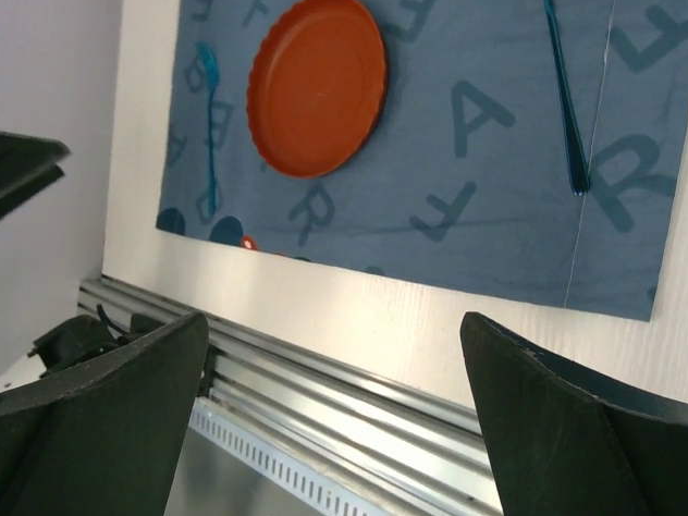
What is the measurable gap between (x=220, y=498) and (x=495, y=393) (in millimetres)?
513

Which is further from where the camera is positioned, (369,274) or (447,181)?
(369,274)

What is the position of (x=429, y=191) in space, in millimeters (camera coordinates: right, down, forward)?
(72, -56, 360)

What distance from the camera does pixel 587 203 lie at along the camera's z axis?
28.9cm

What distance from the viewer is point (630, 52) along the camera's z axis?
0.275m

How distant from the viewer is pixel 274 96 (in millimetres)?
465

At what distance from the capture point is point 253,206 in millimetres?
489

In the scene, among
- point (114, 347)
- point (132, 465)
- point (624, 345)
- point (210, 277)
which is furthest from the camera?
point (210, 277)

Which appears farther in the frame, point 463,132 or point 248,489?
point 248,489

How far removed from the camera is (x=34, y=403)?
73 mm

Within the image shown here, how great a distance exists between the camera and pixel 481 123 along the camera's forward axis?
33.3cm

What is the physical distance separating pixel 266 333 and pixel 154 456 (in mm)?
377

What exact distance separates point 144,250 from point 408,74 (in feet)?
1.538

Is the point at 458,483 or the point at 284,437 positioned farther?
the point at 284,437

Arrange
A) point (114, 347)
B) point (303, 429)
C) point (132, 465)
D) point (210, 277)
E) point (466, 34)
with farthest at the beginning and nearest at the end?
point (210, 277)
point (114, 347)
point (303, 429)
point (466, 34)
point (132, 465)

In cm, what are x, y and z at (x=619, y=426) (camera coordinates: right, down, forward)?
(4.4, 2.7, 6.6)

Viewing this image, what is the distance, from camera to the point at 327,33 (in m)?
0.421

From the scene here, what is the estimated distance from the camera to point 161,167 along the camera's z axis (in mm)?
609

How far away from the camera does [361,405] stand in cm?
40.0

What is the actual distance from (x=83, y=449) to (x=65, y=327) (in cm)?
48.7

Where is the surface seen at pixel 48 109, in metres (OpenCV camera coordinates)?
(-0.481, -0.242, 0.688)

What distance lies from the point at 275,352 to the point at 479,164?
28.7 centimetres

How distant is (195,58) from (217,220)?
22.4cm
